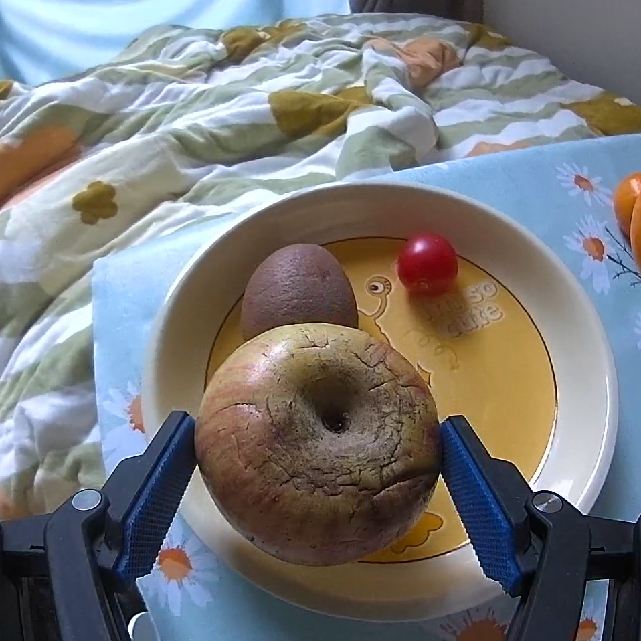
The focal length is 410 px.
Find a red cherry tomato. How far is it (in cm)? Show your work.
Location: (427, 264)
Edge pixels: (427, 233), (427, 298)
Size in the image = 298 - 233 = 65 px
True size ≈ 3.2 cm
Depth = focal length × true size / size in the image = 410 × 3.2 / 65 = 20.2 cm
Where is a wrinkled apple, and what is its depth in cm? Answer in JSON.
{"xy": [317, 446], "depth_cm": 9.4}
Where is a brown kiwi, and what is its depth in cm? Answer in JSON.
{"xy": [299, 294], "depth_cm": 16.3}
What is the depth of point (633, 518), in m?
0.14
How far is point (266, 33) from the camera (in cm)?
88.8
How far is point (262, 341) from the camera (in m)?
0.11
